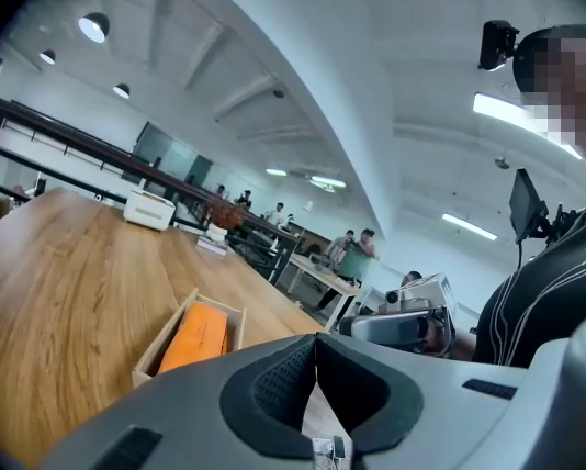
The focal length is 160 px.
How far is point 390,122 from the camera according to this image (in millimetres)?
2287

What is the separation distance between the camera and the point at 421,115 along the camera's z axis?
6.261ft

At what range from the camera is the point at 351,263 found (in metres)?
2.534

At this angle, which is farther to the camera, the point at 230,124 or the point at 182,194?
the point at 230,124

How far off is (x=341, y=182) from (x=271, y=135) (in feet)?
8.420

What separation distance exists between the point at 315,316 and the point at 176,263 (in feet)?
8.345

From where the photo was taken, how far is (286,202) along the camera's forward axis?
6.210m

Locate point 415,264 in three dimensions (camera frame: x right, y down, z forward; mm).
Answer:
(3328, 744, 3787)

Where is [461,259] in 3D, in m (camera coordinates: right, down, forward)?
(4.370, 0.542, 3.053)

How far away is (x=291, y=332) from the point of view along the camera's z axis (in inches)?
18.65

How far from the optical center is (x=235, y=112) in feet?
14.619

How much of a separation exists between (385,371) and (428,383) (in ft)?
0.063

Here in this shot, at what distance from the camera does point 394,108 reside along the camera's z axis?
6.983 feet

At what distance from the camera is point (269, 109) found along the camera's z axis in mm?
3722

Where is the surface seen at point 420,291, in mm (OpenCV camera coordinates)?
(178, 77, 185)

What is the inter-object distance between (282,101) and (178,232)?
12.724 ft

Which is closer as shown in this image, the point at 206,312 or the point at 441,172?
the point at 206,312

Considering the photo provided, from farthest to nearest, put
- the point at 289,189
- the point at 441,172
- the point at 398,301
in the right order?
the point at 289,189
the point at 441,172
the point at 398,301

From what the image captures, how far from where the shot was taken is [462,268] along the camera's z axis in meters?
2.980

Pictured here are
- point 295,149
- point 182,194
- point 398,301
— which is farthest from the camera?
point 295,149

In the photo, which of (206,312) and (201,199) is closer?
(206,312)

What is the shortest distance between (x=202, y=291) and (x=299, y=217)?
18.676 feet

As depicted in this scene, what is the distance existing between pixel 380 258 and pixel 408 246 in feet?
2.937
